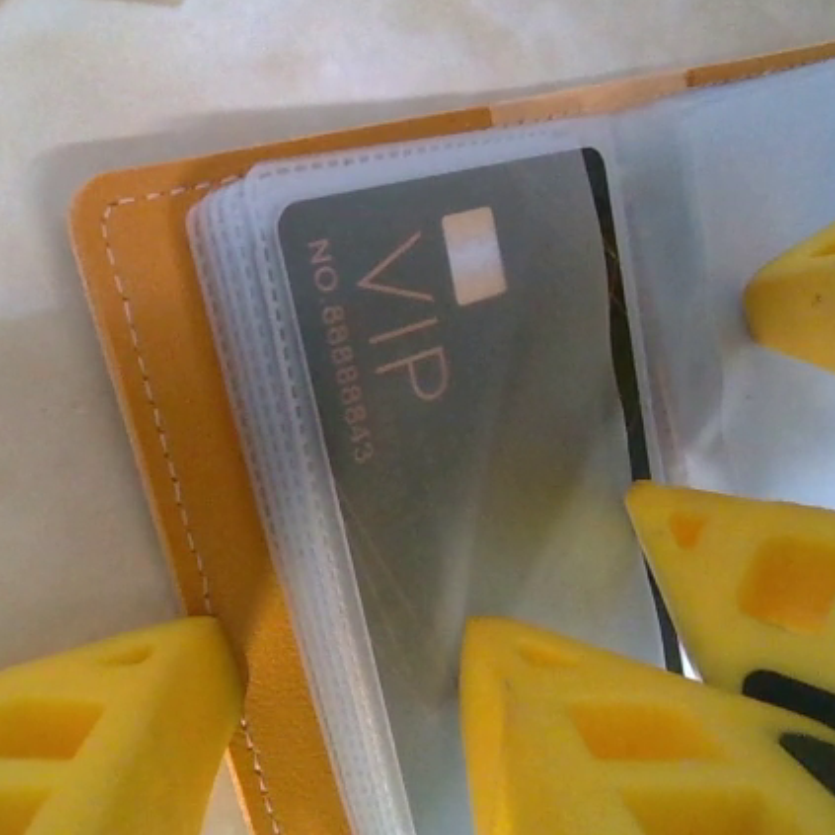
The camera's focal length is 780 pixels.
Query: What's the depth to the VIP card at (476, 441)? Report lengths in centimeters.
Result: 9.6 cm
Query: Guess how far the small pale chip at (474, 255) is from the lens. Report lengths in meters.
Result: 0.095 m
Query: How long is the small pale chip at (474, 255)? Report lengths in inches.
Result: 0.4 in
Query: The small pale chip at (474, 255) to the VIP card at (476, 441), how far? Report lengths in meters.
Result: 0.023 m
